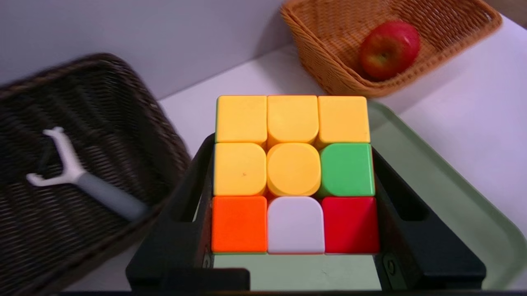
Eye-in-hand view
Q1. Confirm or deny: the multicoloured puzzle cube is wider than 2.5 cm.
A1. Yes

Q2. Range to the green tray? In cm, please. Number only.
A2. 31.8

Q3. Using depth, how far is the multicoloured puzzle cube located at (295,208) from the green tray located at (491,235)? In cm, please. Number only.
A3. 35.9

